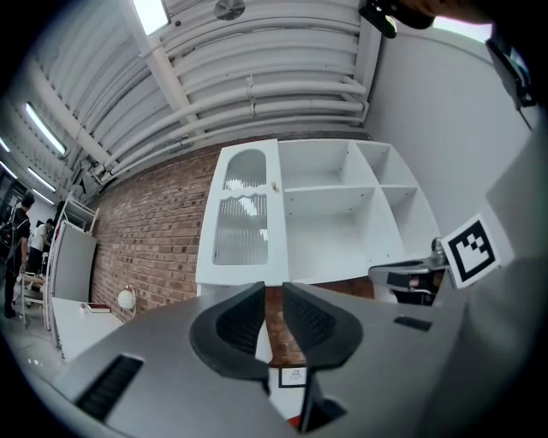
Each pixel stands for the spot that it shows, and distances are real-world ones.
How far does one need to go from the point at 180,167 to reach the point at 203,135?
409 mm

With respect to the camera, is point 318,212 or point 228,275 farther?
point 318,212

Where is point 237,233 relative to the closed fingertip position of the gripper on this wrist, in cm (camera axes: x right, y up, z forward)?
(-12.5, 0.4, 30.2)

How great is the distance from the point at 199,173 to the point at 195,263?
0.783m

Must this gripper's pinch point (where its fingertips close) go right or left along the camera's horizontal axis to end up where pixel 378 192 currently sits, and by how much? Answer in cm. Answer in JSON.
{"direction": "right", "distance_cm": 41.5}

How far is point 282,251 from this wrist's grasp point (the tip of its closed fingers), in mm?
258

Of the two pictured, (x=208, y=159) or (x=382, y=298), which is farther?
(x=208, y=159)

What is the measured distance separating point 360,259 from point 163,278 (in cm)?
120.0

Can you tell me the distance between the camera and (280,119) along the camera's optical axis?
1.001 meters

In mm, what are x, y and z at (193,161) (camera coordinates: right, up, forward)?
(-811, 590, 1132)

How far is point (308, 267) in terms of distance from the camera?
573 mm

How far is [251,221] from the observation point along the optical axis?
1.390ft

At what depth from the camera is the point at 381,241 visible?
43.0 centimetres

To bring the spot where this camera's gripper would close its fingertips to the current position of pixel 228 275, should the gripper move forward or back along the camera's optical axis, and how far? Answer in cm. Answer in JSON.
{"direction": "forward", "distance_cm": 24.2}

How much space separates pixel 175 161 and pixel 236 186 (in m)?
1.317

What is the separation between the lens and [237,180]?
510mm

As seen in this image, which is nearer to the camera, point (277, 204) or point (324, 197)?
point (277, 204)

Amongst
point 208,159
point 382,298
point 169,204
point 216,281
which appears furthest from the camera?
point 208,159

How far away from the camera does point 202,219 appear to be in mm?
818

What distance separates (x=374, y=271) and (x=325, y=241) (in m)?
0.453

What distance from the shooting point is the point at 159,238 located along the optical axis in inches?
31.63

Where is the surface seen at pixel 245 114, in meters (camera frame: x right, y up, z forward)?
(-0.242, 0.902, 0.917)

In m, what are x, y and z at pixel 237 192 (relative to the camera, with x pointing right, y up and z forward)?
(-0.135, 0.098, 0.471)

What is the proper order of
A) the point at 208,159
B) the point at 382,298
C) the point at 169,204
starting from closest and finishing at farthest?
the point at 382,298 < the point at 169,204 < the point at 208,159

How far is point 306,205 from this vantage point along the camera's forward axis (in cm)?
57.0

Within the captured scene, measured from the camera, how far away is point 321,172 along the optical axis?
785 mm

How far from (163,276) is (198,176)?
842 millimetres
